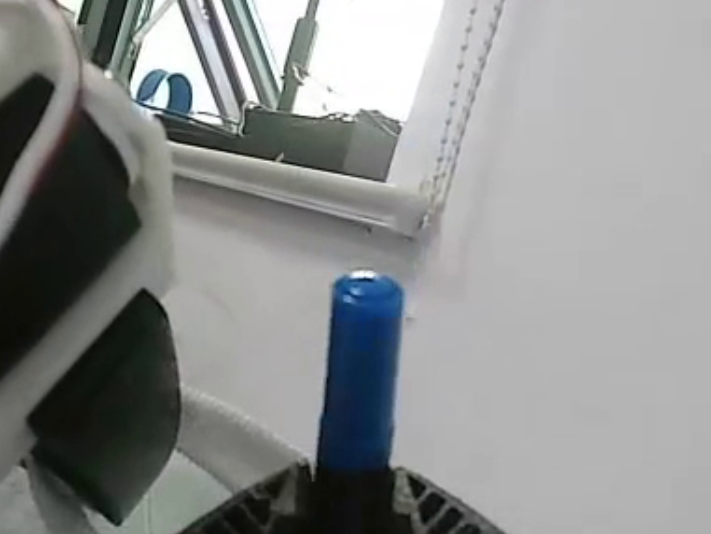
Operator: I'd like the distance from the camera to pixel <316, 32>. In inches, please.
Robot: The camera is 34.7in from pixel <316, 32>.
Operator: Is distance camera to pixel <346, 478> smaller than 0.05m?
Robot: no
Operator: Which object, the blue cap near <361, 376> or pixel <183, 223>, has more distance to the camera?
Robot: Farther: pixel <183, 223>
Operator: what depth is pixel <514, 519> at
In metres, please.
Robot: About 0.470m.
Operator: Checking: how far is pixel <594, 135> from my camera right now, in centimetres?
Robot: 50.0cm from the camera.
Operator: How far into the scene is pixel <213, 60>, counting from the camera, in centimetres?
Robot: Looks like 116.9cm.
